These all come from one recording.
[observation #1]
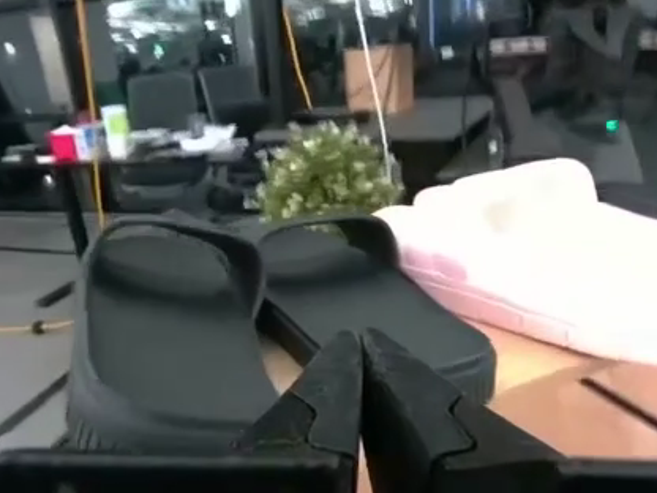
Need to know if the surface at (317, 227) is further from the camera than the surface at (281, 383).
Yes.
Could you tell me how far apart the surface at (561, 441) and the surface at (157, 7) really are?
387.5 centimetres.
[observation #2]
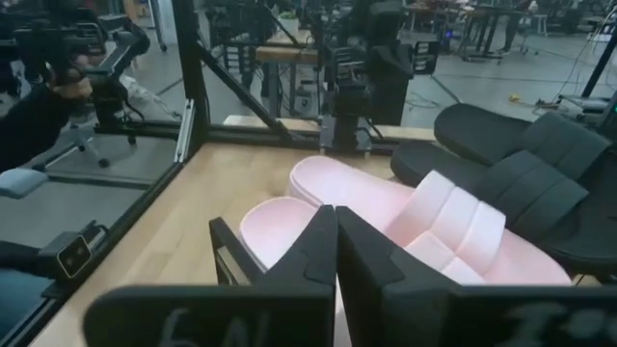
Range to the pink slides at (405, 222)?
23.4 centimetres.
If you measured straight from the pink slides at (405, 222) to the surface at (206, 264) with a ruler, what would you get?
32.5 centimetres.
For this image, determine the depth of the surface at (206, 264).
45.4 centimetres.
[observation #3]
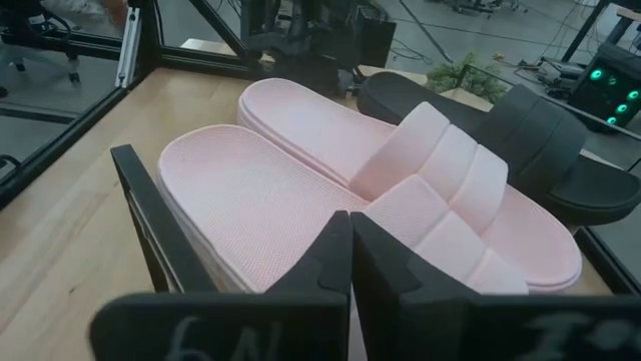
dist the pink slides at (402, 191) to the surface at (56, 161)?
48.1 centimetres.
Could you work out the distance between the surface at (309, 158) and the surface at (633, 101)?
364.3 centimetres.
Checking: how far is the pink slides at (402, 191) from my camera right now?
14.7 centimetres.
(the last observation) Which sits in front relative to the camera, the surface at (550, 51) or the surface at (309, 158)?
The surface at (309, 158).
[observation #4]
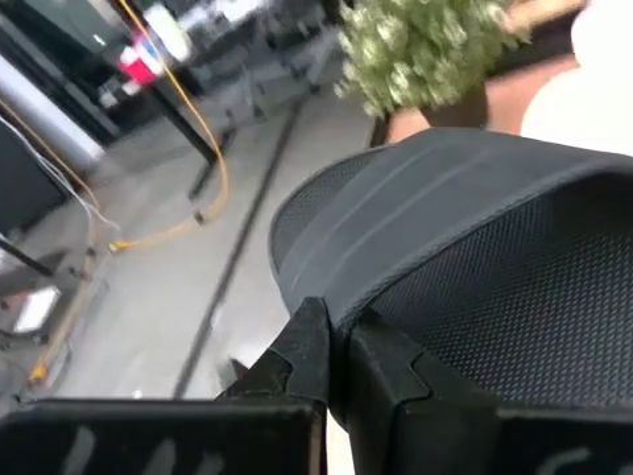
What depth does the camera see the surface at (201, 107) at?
379.2 centimetres.
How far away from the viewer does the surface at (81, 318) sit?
267.9 centimetres.
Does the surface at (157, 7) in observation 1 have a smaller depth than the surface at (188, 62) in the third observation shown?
No.
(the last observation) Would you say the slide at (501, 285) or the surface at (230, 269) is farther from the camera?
The surface at (230, 269).
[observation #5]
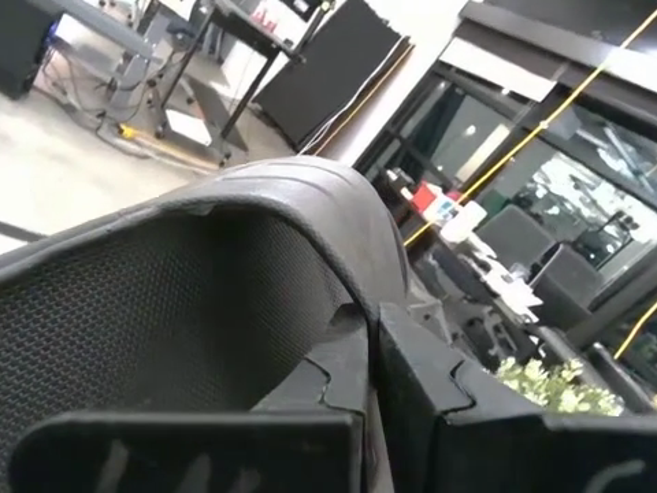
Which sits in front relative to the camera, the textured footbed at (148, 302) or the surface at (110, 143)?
The textured footbed at (148, 302).
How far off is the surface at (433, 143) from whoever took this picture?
463.8 centimetres.
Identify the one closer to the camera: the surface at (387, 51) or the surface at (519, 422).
The surface at (519, 422).
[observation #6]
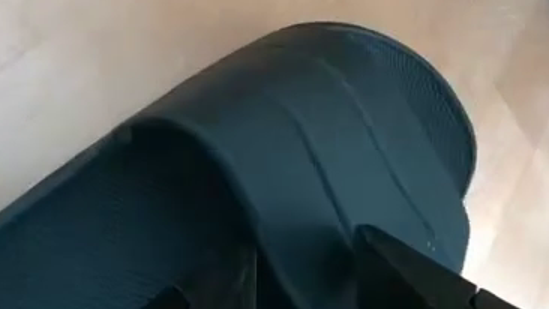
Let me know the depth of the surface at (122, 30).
14.2 centimetres.
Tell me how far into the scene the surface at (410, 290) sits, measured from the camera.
7.2 centimetres.
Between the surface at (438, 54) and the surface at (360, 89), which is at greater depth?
The surface at (438, 54).
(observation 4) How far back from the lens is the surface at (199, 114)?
379.4 centimetres.
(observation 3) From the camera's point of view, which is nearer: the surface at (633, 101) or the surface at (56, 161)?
The surface at (56, 161).
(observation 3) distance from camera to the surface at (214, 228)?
15.0 centimetres.
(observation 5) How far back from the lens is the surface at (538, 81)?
381.4 centimetres.
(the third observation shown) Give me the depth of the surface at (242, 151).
19.4 centimetres.
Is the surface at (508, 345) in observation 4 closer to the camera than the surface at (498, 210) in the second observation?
Yes.
